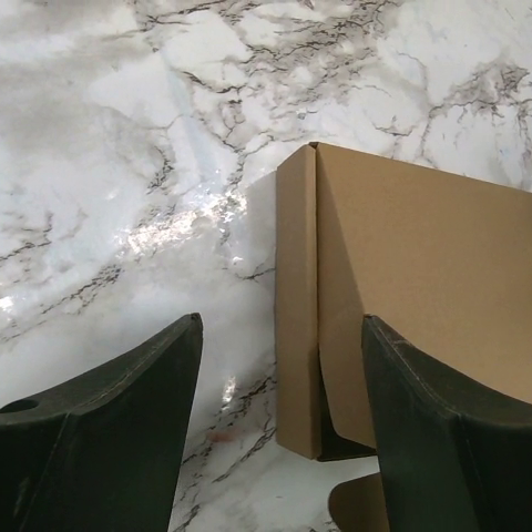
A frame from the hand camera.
Must the jaws be moved left so they line up with the box located at 467,263? Return a boolean.
Answer:
false
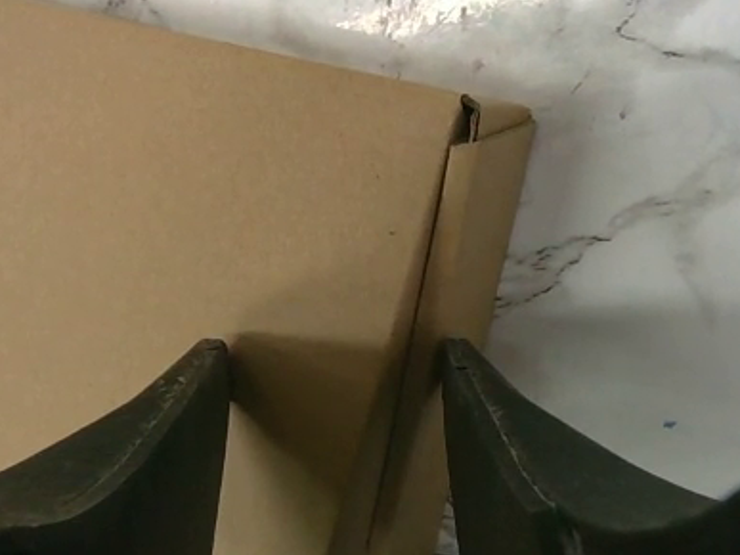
Must the jaws be moved left so they line up with the box located at 67,194? Return a boolean.
Answer:
true
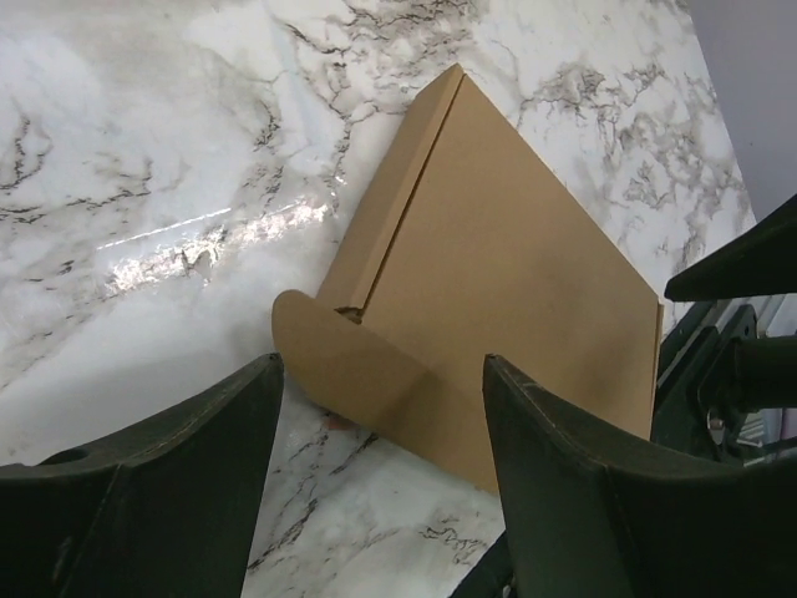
Must the jaws be moved left so they line up with the box located at 468,258? Return a boolean.
Answer:
false
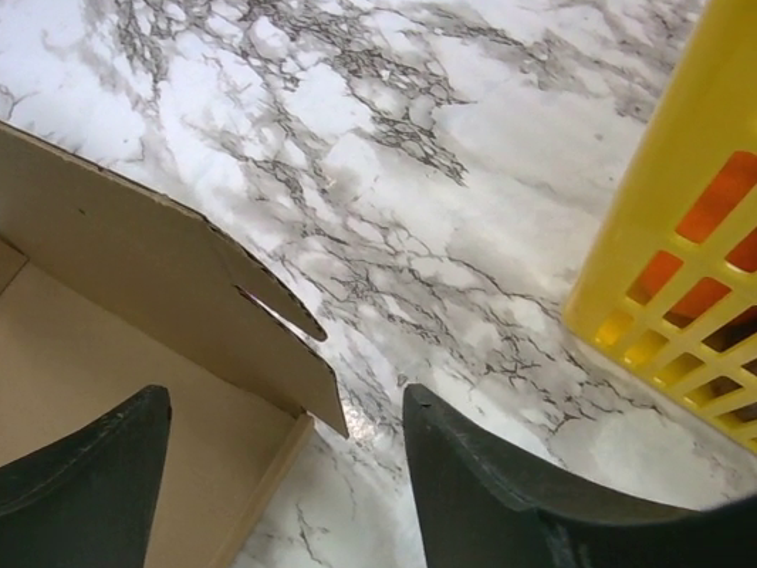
Must the jaws be moved left so they line up with the yellow basket located at 663,297? Return a boolean.
Answer:
false
